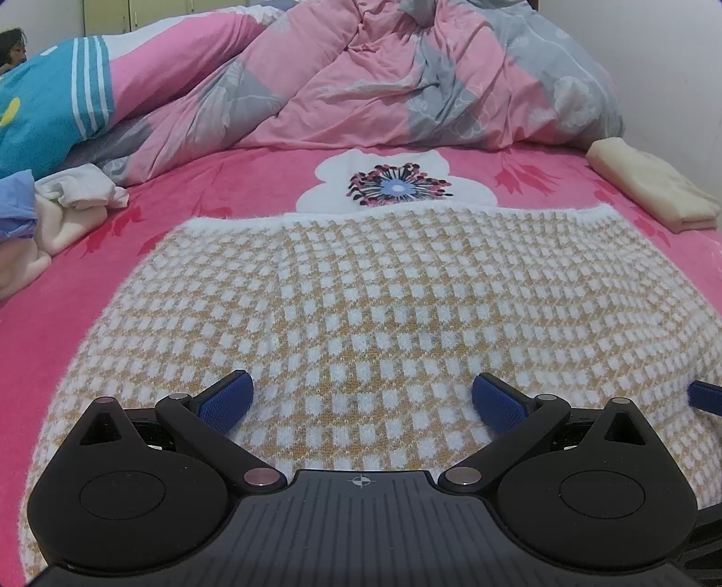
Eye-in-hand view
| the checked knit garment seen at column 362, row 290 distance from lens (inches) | 7.0 |
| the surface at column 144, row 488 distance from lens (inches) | 1.9 |
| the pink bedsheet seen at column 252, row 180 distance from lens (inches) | 16.5 |
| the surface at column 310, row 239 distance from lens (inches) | 8.4 |
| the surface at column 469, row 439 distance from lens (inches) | 4.8 |
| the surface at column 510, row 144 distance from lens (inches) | 19.7 |
